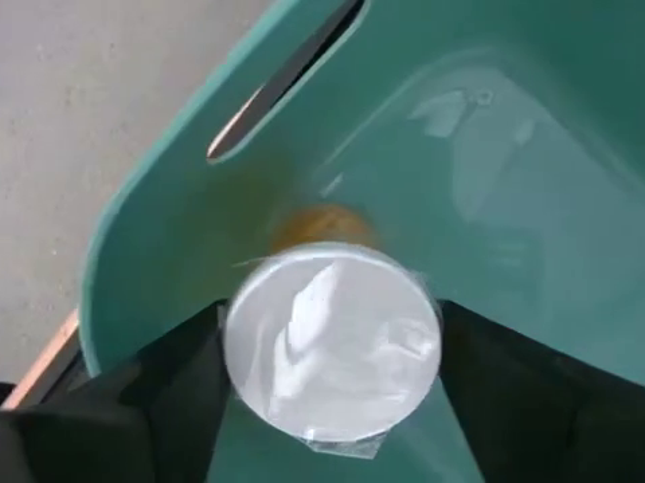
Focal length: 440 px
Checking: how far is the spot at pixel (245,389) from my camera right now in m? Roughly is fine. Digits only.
0.09

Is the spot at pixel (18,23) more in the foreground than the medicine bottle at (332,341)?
no

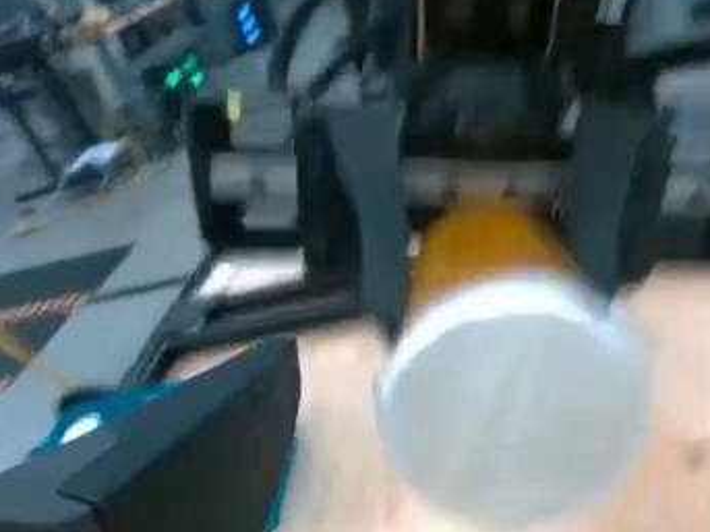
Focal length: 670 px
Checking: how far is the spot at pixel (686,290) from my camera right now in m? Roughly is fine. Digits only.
0.51

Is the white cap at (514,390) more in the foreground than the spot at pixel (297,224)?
yes

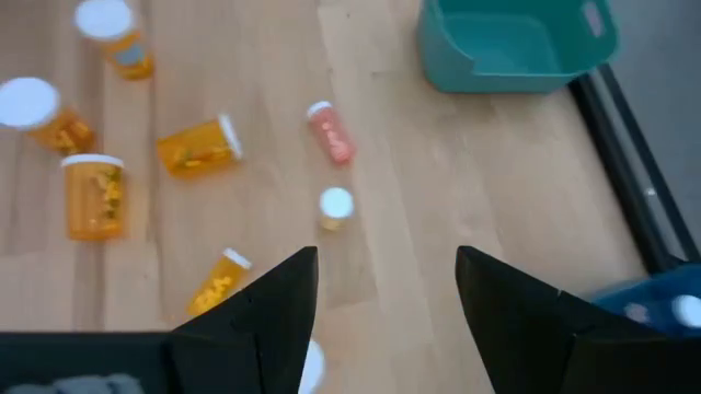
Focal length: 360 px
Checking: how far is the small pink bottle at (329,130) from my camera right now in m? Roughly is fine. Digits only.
0.38

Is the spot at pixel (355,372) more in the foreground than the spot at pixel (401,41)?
yes

